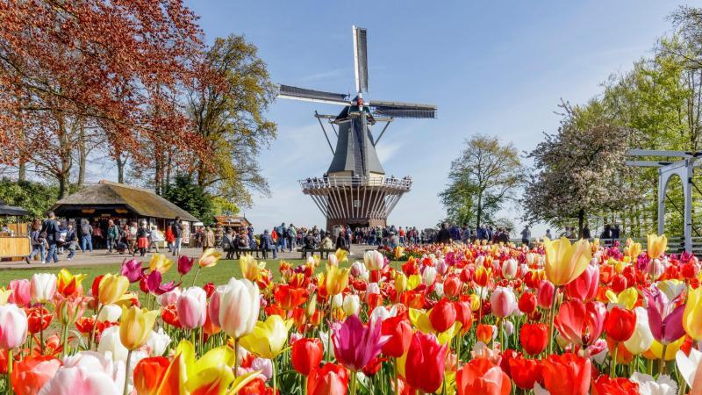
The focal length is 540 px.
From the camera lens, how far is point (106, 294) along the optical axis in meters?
2.02

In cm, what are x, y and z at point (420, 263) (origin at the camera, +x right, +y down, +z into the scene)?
(57, 54, 444)

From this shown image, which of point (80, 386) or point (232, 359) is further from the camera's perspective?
point (232, 359)

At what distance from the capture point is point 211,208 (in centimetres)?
3706

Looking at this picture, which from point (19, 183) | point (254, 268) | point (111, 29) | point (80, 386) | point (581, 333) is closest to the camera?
point (80, 386)

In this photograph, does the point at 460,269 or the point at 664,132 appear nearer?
the point at 460,269

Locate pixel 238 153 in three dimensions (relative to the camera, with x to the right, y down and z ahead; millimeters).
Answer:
(-7587, -2982, 36594)

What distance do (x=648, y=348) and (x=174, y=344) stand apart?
1.94 meters

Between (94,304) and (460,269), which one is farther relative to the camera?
(460,269)

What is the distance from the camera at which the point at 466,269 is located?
3184mm

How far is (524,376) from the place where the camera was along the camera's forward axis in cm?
125

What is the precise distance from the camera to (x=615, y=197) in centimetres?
2742

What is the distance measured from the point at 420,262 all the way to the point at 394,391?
3.32 meters

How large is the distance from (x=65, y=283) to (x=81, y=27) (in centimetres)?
860

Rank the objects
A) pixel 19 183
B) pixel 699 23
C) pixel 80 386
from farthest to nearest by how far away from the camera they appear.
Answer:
1. pixel 19 183
2. pixel 699 23
3. pixel 80 386

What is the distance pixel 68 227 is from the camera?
2502 cm

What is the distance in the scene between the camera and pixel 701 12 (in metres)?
19.7

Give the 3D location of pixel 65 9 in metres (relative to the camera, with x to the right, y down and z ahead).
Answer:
(-5.05, -3.33, 9.62)

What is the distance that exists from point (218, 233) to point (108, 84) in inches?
973

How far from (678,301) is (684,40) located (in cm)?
2737

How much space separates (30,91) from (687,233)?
16072 mm

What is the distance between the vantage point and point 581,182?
2744 cm

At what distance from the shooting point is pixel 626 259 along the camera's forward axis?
4250 mm
